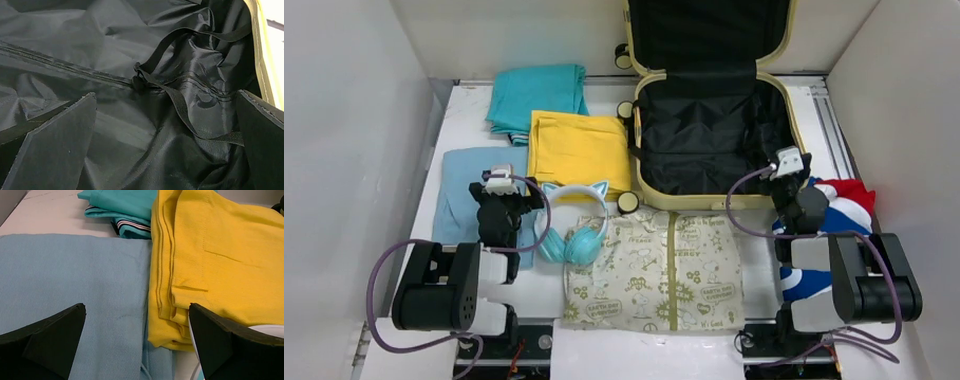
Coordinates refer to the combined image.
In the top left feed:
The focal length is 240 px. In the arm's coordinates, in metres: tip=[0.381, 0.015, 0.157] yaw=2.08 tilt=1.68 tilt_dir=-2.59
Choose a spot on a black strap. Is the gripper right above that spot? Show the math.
Black strap: at (183, 104)
Spot straight below the gripper: (136, 167)
Gap right in the image: about 0.034 m
Gap up in the image: about 0.053 m
Image right, in the arm's axes = (cos(yaw), sin(yaw)) = (cos(2.08), sin(2.08)) = (-0.487, 0.873)
Image up, in the arm's axes = (-sin(yaw), cos(yaw)) = (-0.873, -0.487)
Move = gap right * image right + gap up * image up = 0.034 * (-0.487, 0.873) + 0.053 * (-0.873, -0.487) = (-0.063, 0.004) m
New position = tip + move = (0.381, 0.015) + (-0.063, 0.004) = (0.318, 0.019) m
Distance to move = sqrt((-0.063)^2 + 0.004^2) = 0.063 m
Lined up (within 0.02 m)? 0.063 >= 0.02, so no
